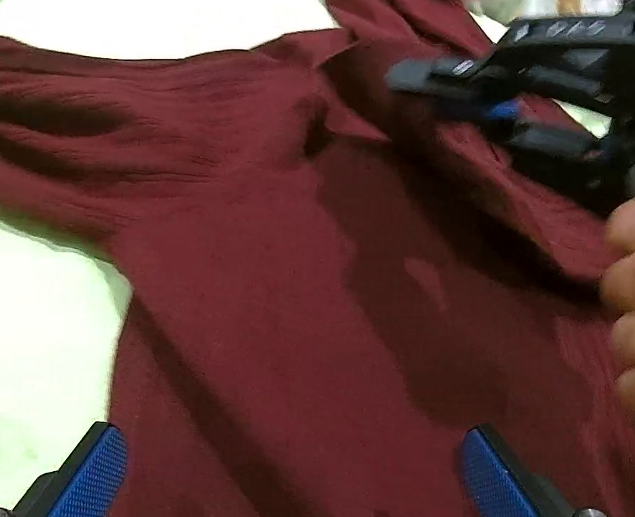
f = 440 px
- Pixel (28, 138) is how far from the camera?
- 20.6 cm
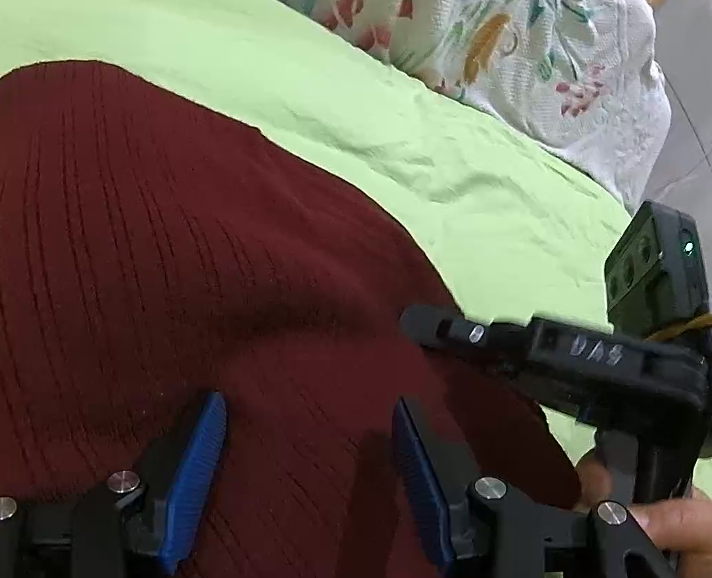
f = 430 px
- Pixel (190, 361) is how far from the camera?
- 12.1 cm
